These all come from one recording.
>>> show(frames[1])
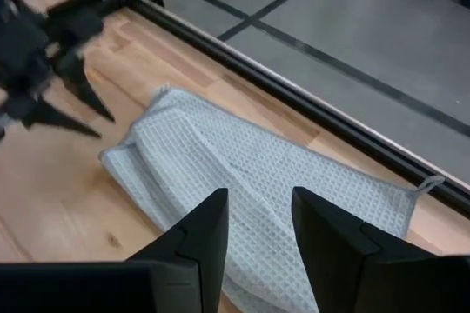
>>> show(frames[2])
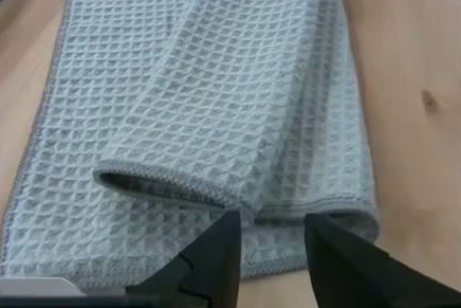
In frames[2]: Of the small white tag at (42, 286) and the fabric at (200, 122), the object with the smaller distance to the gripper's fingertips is the fabric.
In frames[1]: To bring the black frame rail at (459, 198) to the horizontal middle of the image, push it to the left.
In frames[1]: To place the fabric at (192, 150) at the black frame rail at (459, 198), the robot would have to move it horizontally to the right in the image.
